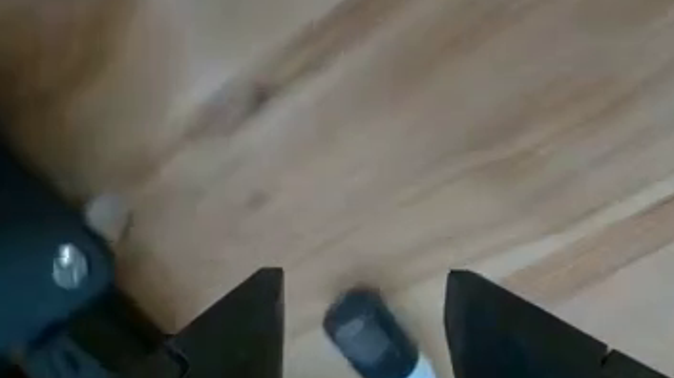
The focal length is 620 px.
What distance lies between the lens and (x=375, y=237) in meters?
0.169

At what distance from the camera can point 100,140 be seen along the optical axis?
159 mm

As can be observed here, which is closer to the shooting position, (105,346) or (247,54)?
(247,54)

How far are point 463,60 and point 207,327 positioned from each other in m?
0.093

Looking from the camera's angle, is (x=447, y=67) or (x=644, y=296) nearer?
(x=447, y=67)

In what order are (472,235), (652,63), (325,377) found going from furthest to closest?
(325,377)
(472,235)
(652,63)

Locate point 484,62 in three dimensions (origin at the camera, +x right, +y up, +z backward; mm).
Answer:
(34, 29, -144)

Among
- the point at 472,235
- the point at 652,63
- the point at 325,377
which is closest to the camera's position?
the point at 652,63

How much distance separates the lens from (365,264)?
0.174 meters

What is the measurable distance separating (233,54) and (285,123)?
2.1 cm

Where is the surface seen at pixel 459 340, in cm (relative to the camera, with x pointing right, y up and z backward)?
(1.9, -2.4, -9.8)

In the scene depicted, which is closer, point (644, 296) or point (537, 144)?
point (537, 144)

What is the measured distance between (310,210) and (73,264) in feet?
0.203

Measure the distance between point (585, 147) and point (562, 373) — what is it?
9.5cm

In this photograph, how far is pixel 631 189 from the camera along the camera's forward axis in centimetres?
15.8

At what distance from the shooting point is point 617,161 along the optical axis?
154 millimetres

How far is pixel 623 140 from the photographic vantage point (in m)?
0.152

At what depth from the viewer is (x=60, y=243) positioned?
15.2 centimetres

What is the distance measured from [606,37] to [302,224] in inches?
3.42

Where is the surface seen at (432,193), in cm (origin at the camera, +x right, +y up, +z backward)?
(2.5, -0.1, -16.2)

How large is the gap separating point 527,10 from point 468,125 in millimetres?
29

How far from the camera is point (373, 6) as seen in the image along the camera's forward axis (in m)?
0.140

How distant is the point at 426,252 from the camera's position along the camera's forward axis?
171mm
